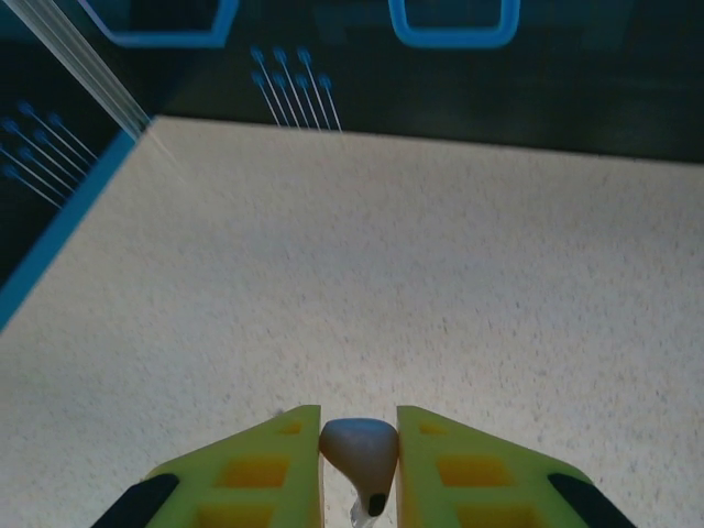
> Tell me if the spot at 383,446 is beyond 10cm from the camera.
no
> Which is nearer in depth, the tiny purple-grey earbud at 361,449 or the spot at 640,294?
tiny purple-grey earbud at 361,449
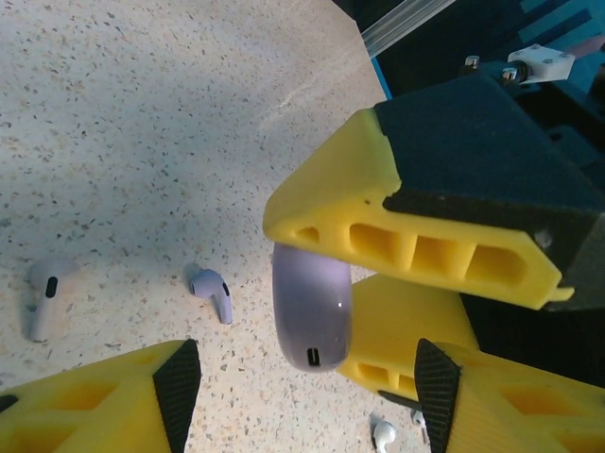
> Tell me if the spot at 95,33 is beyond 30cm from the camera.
no
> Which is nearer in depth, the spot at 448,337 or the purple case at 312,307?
purple case at 312,307
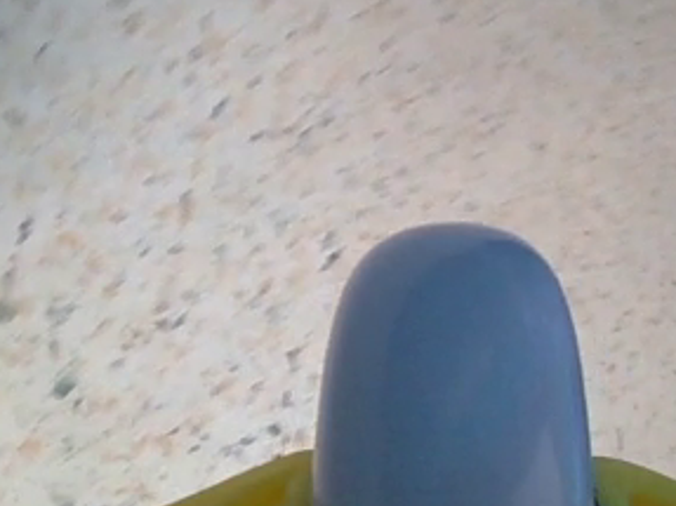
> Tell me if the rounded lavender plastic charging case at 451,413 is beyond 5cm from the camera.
yes
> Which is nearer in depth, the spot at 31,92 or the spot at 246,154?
spot at 31,92
